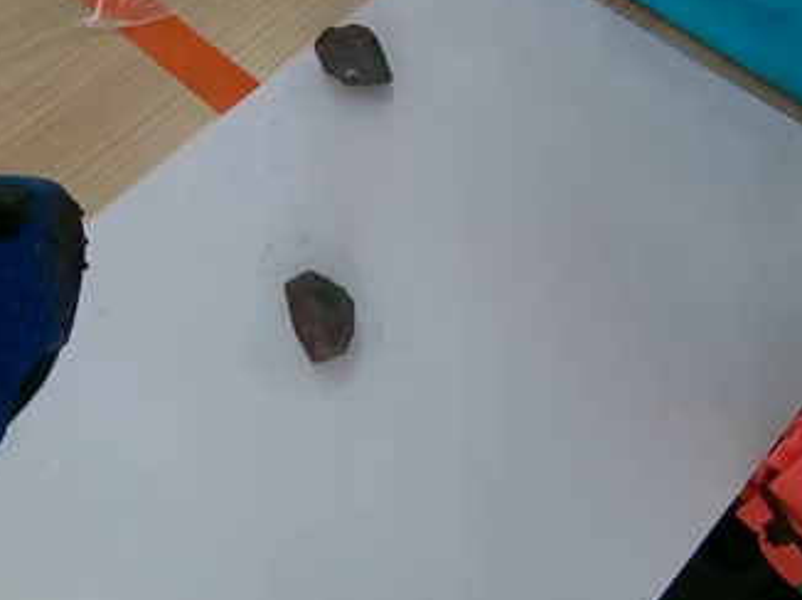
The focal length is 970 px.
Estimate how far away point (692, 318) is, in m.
0.306
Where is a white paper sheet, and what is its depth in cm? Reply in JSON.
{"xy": [271, 574], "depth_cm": 26.7}
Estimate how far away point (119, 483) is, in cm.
28.0
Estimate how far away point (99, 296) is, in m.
0.312
